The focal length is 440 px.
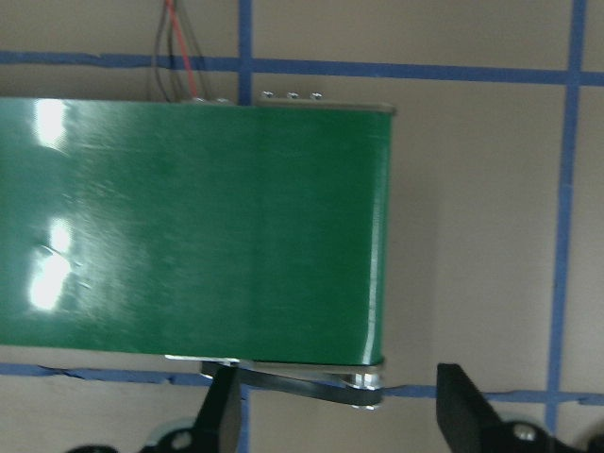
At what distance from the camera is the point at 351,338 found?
0.267 metres

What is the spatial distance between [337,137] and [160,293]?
0.463 feet

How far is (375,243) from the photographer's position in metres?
0.264

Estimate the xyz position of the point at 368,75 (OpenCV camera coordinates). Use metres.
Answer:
(0.046, -0.110, 0.318)

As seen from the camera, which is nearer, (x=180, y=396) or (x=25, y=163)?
(x=25, y=163)

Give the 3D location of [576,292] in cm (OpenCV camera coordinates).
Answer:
(20.5, 5.0, 33.1)

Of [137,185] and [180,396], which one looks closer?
[137,185]

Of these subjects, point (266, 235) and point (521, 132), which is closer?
point (266, 235)

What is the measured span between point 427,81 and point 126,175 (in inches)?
8.53

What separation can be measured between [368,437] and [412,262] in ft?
0.474

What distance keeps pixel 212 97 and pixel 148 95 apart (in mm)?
48

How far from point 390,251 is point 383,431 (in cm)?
14.5

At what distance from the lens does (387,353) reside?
1.114 feet

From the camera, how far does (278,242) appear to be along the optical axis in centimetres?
26.3

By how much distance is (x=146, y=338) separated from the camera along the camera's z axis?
0.265 m

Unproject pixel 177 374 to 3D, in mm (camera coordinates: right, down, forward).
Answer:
(-101, 118, 346)

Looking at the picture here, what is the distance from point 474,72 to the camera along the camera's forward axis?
31.6 cm

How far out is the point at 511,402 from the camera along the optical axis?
34.1 cm

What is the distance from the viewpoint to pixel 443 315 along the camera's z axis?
0.335 metres

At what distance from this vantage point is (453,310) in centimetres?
33.4

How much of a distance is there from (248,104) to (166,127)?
83 mm
